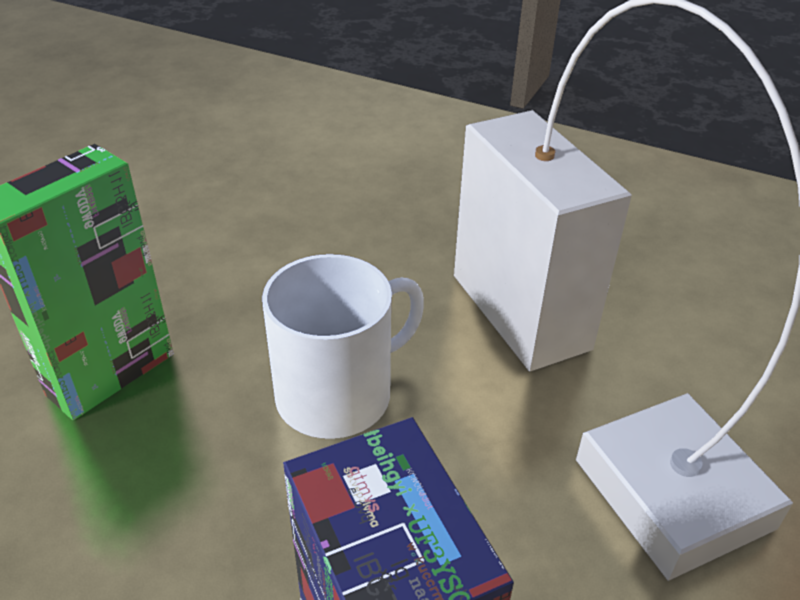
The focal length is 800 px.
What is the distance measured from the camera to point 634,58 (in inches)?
116.70

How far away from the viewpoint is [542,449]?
1.895 feet

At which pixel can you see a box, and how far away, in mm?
(81, 278), 537 mm

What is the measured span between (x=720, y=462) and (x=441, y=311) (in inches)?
10.03

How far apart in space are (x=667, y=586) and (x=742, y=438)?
5.69 inches

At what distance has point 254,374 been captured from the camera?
0.628m

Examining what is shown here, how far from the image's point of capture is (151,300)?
0.596m

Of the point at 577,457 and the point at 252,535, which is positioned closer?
the point at 252,535

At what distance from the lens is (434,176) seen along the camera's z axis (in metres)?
0.844

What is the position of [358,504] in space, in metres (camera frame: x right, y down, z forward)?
(-0.017, 0.086, 0.338)

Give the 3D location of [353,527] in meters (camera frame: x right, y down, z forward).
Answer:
(-0.019, 0.093, 0.330)

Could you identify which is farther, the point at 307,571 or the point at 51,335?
the point at 51,335

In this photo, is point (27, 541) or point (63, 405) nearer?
point (27, 541)

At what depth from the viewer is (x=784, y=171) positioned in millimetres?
2399

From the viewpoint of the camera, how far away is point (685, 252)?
0.754 metres

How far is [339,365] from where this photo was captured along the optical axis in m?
0.533

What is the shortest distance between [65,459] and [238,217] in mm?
302

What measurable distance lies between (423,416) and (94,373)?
242 millimetres
